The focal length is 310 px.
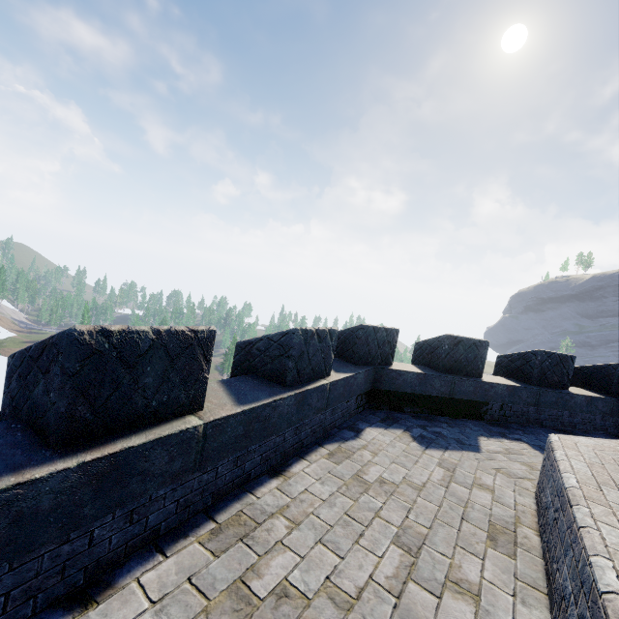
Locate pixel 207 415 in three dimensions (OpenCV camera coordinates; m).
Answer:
(-1.08, 1.12, 3.27)

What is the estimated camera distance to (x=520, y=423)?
333 inches

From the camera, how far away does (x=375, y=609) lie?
8.52 ft

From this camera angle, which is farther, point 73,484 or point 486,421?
point 486,421

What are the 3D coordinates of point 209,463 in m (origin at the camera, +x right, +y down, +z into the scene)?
(-1.06, 1.63, 3.26)

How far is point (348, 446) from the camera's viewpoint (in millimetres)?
5398

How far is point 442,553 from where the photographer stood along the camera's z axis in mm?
3369

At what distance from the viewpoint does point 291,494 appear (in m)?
3.86

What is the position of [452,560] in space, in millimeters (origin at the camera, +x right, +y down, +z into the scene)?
(1521, 2675, 3299)

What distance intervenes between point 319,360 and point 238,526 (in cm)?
267

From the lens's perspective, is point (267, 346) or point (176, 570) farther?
point (267, 346)

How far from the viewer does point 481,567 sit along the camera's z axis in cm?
327

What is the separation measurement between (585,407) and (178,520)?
10888mm

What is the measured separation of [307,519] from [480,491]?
2.95 m

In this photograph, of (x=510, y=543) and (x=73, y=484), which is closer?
(x=73, y=484)

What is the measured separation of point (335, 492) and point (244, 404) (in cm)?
173

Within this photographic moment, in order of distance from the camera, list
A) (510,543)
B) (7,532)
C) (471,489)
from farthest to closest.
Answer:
1. (471,489)
2. (510,543)
3. (7,532)

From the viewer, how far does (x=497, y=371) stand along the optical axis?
9977mm

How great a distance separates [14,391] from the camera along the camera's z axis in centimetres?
271

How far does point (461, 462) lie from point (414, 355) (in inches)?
161

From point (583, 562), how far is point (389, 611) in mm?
1562

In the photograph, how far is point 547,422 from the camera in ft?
28.3

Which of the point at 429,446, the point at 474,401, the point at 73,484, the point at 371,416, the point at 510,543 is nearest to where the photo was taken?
the point at 73,484
